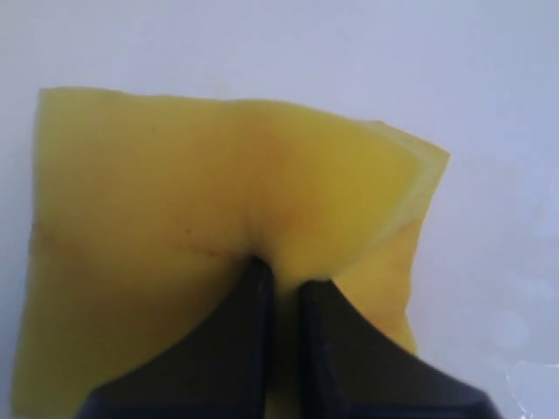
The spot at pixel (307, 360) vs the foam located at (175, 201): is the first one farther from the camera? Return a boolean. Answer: False
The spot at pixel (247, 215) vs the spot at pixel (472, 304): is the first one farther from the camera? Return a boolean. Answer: False
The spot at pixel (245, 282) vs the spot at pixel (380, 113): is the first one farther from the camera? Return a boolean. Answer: False
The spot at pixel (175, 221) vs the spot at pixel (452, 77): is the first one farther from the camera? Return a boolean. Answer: False
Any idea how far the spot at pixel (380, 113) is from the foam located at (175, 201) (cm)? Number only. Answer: 8.5
